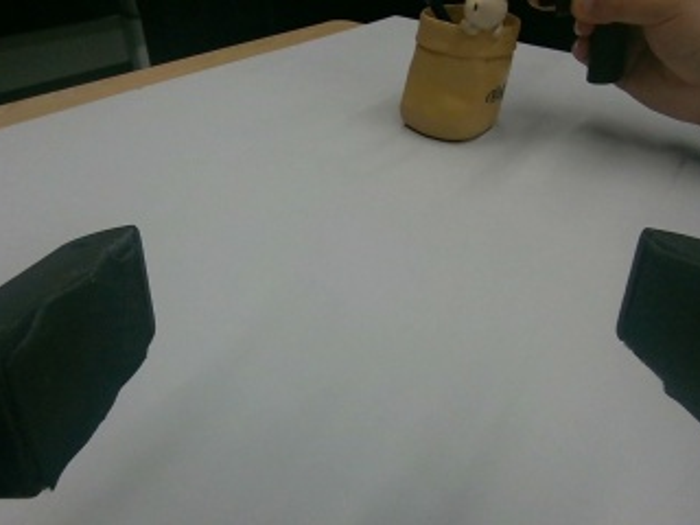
Operator: I need to know: is the point at (480, 335) nearer the camera than the point at (611, 103) is?
Robot: yes
Operator: From the camera, how far is the point at (36, 66)? Tell me briefly.
Robot: About 145.4 centimetres from the camera.
Operator: Where along the depth axis is the point at (392, 92), counting from the camera? Tell me briefly.
Robot: 44.2 centimetres.
Operator: Guess how far the point at (182, 141) is from the lens. Tell me briefly.
Robot: 34.4 centimetres, roughly.
Operator: Quick check: how far is the point at (611, 103) from the point at (252, 368)? Tell me briefly.
Robot: Close to 43.1 centimetres.
